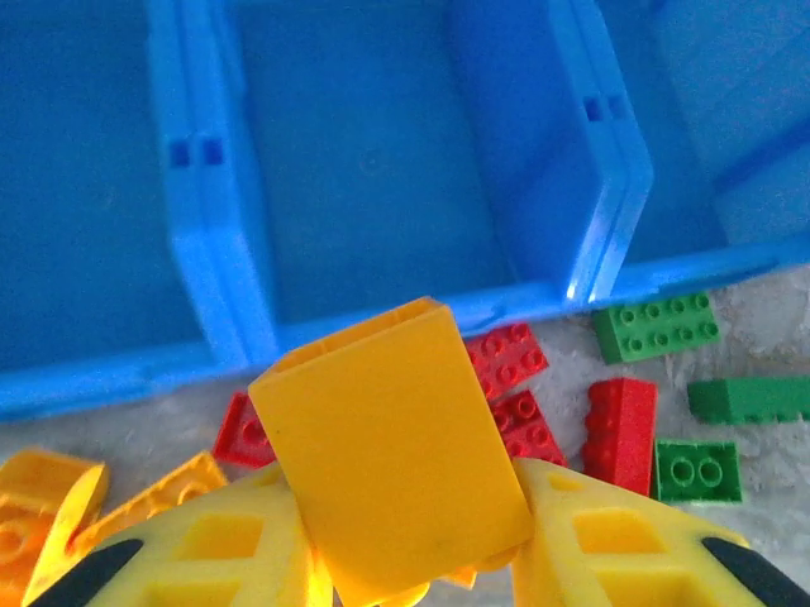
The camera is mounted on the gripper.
Camera's view: is leftward or rightward the way to push the green brick at (651, 329) so it ends up touching the small yellow block at (375, 414)?
leftward
Sorting objects by depth in ascending order, with depth measured from the camera, which comes first, the small yellow block at (375, 414) or the red lego at (620, 423)?
the small yellow block
Panning which way, right or left, would carry the green brick at (651, 329) out of view before it ever reaches the centre?
left
To blur out the red lego at (620, 423) for privacy, which half of the image should I blur, right or left?
right
If the items were listed from top to bottom as they appear in the image, would the green brick at (651, 329) come after the red lego at (620, 423)?
no
Shove the red lego at (620, 423) toward the small yellow block at (375, 414): does it go right or left in this picture?
left
